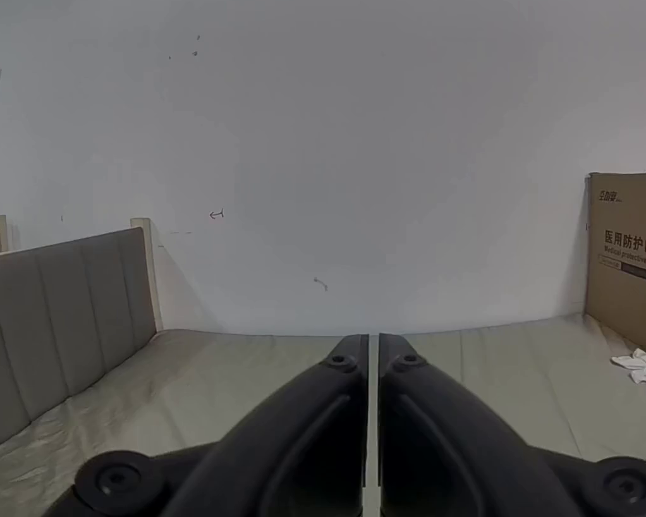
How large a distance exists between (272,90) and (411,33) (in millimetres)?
490

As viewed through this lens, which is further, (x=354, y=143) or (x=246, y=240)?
(x=246, y=240)

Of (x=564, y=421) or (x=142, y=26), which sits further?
(x=142, y=26)

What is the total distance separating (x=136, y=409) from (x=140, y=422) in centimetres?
5.7

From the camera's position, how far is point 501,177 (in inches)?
40.21

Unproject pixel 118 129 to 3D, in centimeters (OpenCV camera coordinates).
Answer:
(-76.4, -42.4, 113.4)

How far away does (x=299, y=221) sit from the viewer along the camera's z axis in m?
1.128

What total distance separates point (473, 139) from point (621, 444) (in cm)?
92.6

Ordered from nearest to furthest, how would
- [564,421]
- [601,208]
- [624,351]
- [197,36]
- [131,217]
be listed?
[564,421]
[624,351]
[601,208]
[197,36]
[131,217]

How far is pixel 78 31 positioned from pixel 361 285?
1.510 metres

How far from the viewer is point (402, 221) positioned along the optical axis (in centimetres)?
108.9

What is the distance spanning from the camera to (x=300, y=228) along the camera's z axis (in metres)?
1.132

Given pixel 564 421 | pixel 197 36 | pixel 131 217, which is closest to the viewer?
pixel 564 421

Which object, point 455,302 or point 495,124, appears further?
point 455,302

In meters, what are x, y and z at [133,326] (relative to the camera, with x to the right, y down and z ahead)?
(-0.596, 0.234, 1.048)

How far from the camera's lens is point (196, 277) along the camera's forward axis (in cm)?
120.8

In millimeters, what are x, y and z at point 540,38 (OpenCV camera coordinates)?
(726, -721, 890)

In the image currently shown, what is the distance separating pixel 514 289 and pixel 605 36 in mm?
1001

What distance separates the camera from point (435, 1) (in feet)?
3.008

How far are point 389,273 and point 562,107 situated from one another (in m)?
0.816

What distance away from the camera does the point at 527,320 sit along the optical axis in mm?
1099

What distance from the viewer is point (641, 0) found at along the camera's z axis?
0.760m

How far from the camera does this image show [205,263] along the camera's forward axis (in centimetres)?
119.4
